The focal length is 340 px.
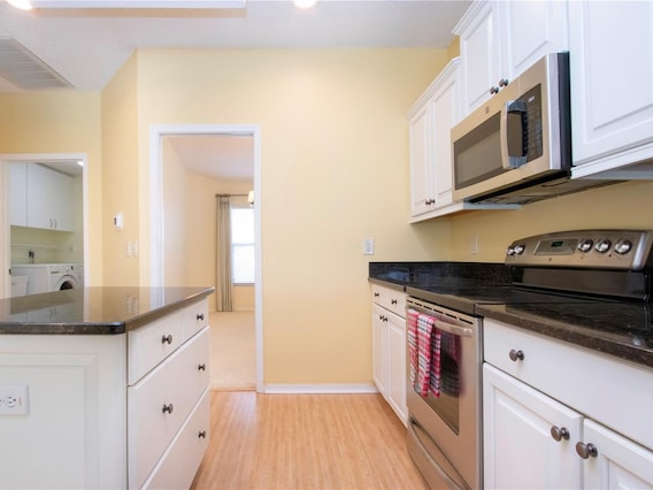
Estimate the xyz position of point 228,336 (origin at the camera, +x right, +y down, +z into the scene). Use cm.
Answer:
(-128, 119, 449)

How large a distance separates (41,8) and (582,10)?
302cm

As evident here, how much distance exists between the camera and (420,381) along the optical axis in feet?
5.08

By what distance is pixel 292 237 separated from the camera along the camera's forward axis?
9.02 feet

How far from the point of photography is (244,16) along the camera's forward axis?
7.86 ft

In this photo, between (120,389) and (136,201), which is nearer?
(120,389)

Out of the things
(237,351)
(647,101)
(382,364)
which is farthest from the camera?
(237,351)

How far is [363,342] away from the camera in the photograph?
273 cm

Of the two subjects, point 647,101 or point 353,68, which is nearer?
point 647,101

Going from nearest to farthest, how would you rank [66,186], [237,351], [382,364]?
[382,364] < [237,351] < [66,186]

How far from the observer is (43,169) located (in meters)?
4.66

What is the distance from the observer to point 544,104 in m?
1.18

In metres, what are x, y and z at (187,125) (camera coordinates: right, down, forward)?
(-1.10, -0.95, 2.75)

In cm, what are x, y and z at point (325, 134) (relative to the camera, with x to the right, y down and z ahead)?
(0, -90, 277)

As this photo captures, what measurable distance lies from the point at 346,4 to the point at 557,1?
150cm

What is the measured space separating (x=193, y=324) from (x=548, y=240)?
1679 millimetres

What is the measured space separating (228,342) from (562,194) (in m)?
3.75

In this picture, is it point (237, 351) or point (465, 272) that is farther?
point (237, 351)

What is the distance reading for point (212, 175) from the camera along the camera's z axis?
6247 mm

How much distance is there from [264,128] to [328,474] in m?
2.38

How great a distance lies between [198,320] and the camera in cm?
164

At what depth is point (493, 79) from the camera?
155 cm

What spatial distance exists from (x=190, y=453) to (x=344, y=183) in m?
2.04
